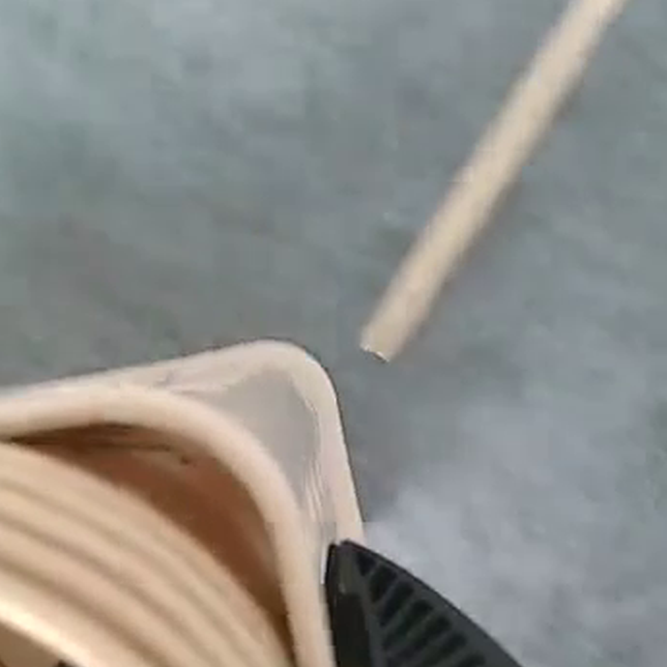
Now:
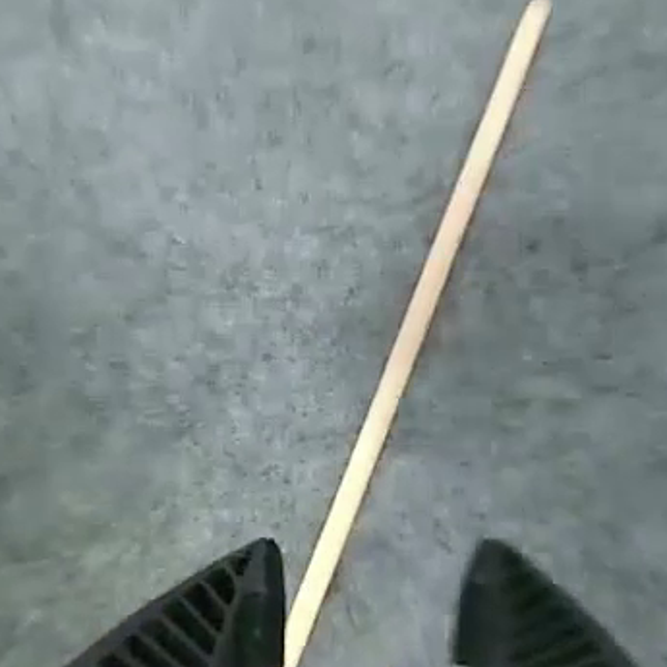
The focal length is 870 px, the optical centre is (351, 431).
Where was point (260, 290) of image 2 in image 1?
out of view
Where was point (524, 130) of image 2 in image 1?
out of view
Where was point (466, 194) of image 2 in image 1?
out of view
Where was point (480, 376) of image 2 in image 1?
out of view
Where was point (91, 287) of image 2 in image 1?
out of view
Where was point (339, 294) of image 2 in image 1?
out of view
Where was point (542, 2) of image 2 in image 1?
out of view
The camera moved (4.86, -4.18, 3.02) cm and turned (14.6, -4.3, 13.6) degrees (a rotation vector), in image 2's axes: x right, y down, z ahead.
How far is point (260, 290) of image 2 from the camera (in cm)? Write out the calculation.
In image 1: out of view, so can't triangulate
Estimated depth ≈ 21.2 cm
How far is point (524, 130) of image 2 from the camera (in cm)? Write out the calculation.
In image 1: out of view, so can't triangulate
Estimated depth ≈ 21.3 cm
